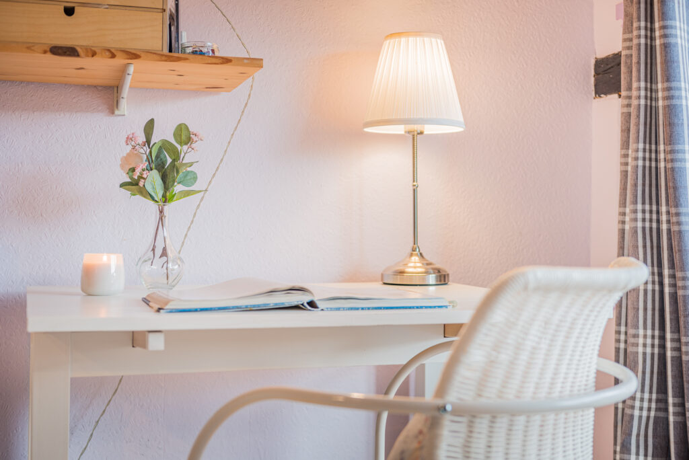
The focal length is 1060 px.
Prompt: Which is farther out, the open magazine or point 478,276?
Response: point 478,276

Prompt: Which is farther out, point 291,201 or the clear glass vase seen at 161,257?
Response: point 291,201

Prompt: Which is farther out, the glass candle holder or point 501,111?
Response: point 501,111

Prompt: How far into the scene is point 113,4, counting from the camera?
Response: 1.6 m

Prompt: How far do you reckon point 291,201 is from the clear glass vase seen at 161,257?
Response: 0.3 m

